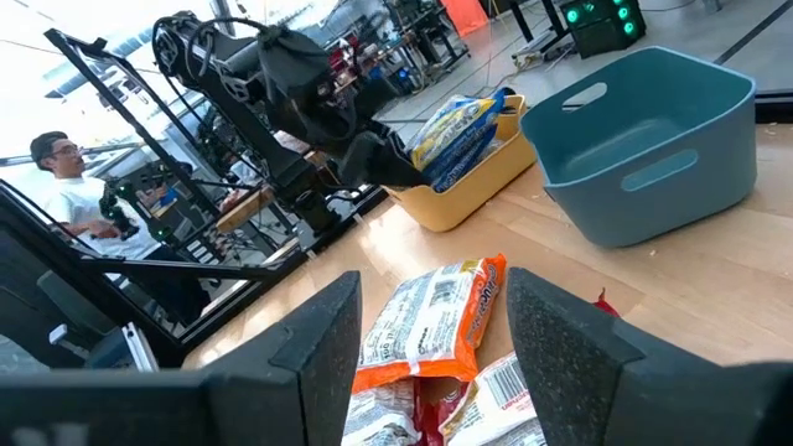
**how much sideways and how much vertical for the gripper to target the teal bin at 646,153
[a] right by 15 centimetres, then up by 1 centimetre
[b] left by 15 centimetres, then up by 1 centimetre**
a

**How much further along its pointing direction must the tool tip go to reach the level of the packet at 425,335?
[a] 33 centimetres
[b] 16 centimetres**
b

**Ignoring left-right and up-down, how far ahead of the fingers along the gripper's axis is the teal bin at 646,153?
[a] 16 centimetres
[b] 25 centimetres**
a

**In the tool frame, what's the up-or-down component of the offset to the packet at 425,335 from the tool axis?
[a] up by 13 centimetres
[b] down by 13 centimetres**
b

